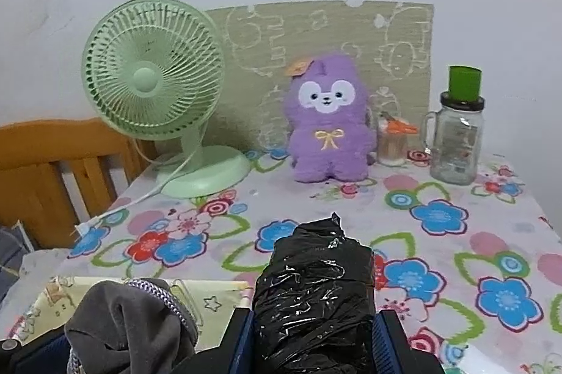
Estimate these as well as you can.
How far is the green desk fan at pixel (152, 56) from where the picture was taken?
16.8 in
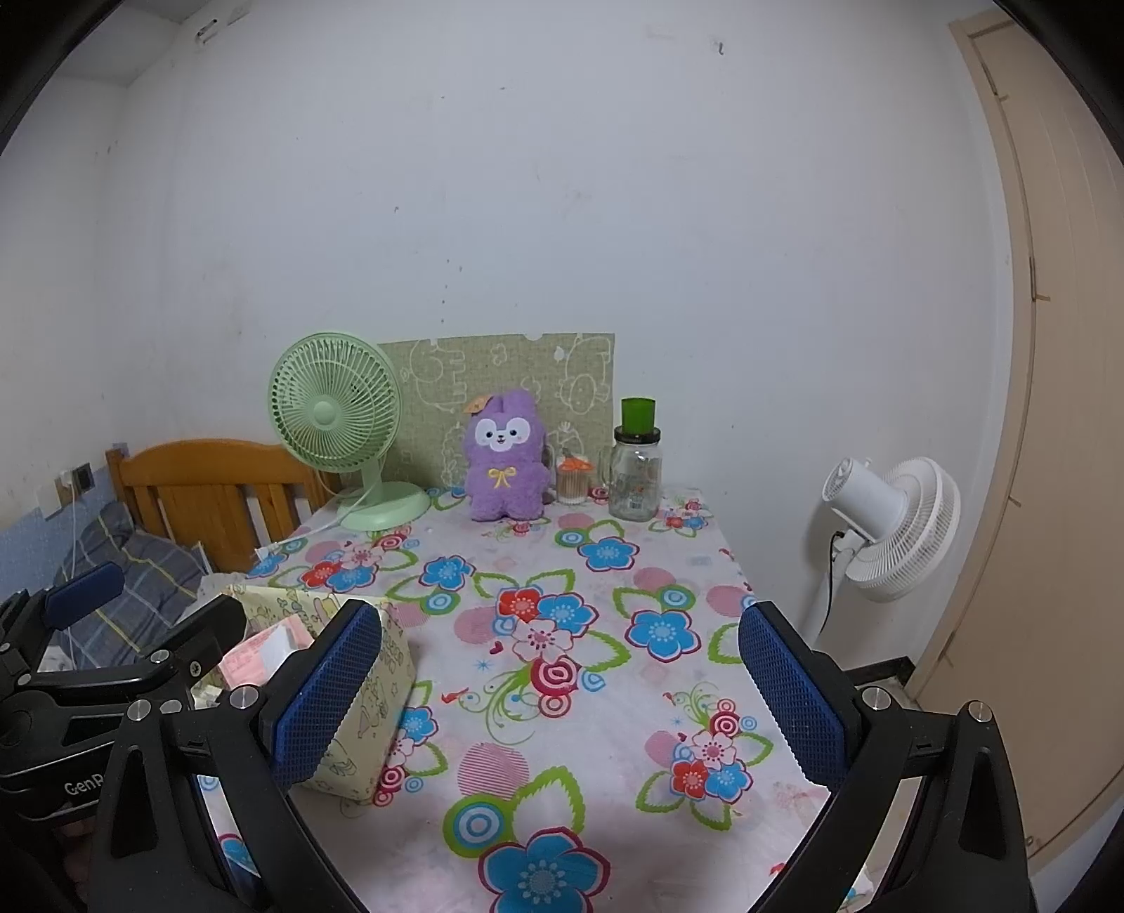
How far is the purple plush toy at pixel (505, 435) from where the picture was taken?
27.3 in
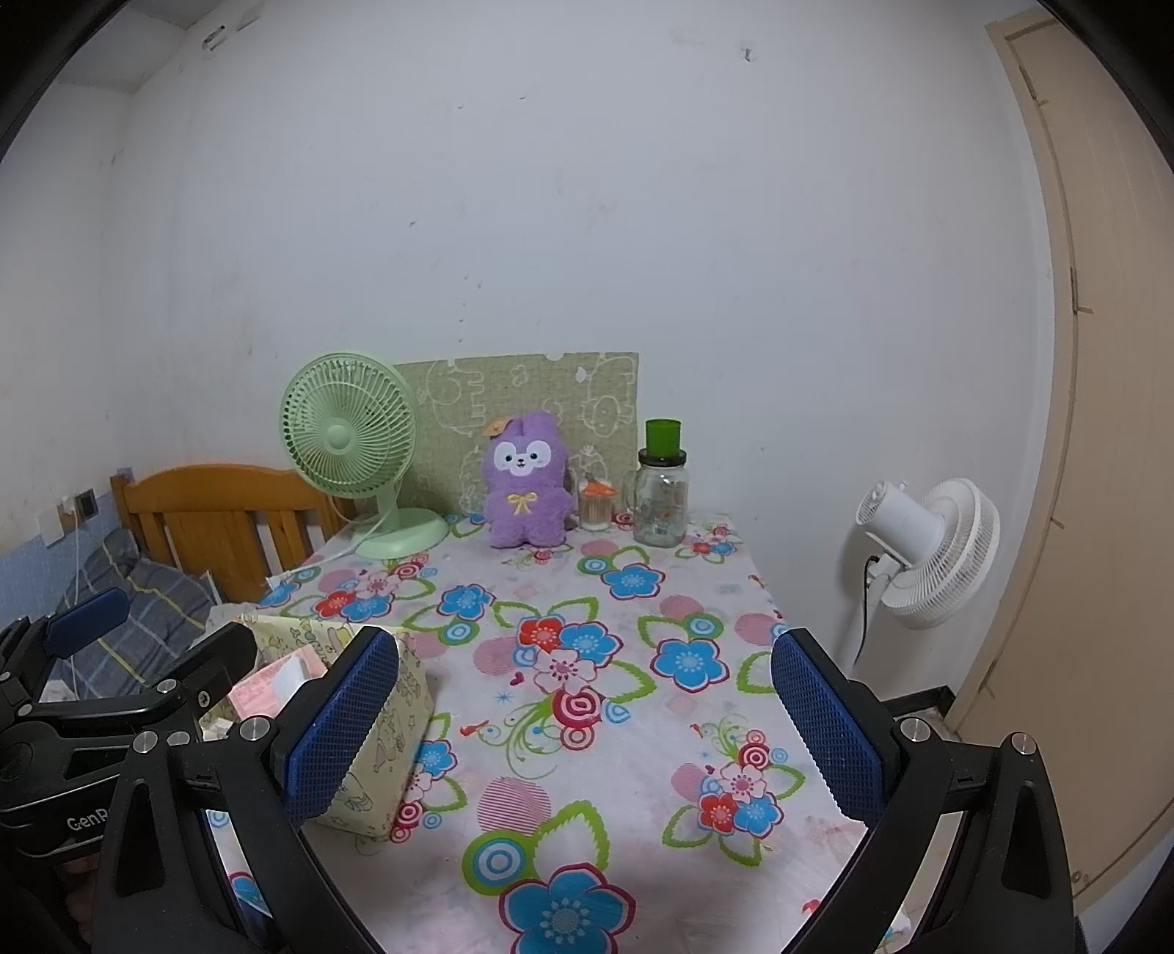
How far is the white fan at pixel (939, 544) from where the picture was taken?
23.3 in
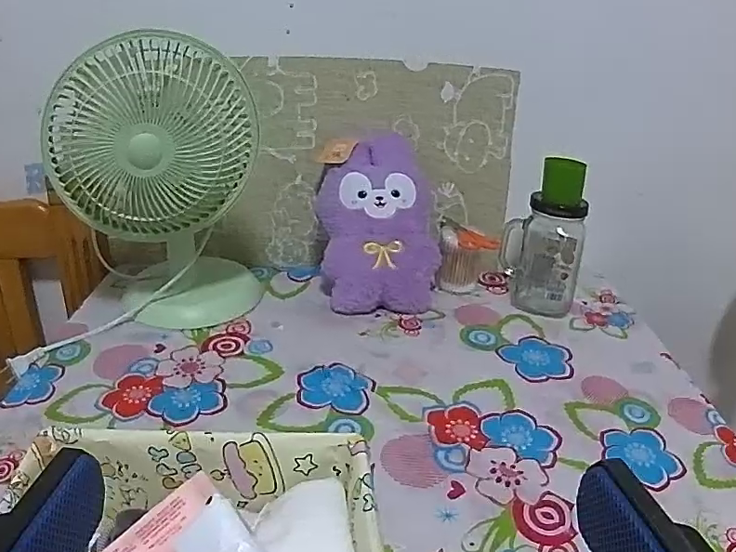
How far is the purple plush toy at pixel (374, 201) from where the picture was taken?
26.1 in
